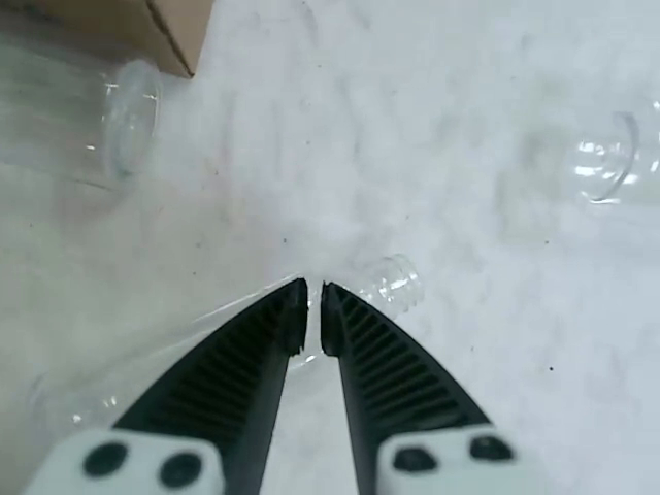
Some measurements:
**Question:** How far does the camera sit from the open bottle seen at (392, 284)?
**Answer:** around 165 mm

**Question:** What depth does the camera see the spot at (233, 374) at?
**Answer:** around 100 mm

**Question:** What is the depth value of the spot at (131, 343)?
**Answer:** around 158 mm

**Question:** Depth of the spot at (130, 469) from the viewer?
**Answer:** around 70 mm

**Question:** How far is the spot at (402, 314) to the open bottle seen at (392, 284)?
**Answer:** around 11 mm

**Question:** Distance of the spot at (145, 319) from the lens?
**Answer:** around 158 mm

